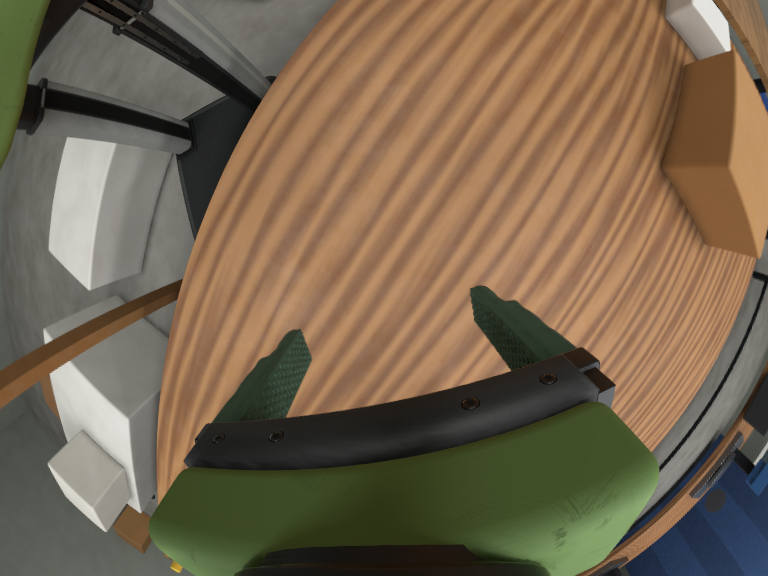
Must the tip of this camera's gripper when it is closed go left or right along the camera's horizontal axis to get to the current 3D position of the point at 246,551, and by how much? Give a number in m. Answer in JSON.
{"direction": "left", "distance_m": 0.027}

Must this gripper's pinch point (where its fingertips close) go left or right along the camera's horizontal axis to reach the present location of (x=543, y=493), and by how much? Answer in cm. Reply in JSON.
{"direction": "right", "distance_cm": 2.3}

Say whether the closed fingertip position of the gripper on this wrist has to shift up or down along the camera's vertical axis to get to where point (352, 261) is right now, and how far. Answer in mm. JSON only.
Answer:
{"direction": "up", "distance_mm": 63}

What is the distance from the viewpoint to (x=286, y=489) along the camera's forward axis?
4.8cm

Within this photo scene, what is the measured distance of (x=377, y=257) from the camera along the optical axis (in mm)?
420

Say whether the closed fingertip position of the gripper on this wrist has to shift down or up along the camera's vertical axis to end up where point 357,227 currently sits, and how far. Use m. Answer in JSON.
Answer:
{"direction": "up", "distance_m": 0.111}

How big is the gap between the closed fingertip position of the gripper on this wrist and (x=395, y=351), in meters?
0.286

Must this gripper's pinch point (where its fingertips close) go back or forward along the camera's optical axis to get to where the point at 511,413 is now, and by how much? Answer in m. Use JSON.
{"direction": "back", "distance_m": 0.129}

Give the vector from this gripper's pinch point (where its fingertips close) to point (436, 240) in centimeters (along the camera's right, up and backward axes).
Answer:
(7.3, 9.3, -22.9)

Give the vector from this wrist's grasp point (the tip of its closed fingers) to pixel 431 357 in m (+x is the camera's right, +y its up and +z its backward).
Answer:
(0.075, -0.089, -0.278)

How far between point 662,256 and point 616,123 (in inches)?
11.42

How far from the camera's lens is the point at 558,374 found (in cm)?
6.2

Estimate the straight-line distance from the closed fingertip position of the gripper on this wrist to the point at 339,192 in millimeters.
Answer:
273

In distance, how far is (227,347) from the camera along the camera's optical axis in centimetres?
46.2

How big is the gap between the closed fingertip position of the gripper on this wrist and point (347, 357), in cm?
29.9

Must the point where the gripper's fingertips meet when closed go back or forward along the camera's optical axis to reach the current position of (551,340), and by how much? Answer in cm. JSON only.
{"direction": "back", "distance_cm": 9.0}

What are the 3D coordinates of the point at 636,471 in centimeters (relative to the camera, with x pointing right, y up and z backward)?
(4.2, -3.1, -2.8)

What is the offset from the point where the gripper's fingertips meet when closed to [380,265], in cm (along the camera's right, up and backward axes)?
(-0.7, 5.7, -23.9)

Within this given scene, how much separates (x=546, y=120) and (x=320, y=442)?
0.503 meters

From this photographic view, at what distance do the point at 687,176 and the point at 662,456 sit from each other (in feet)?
11.354
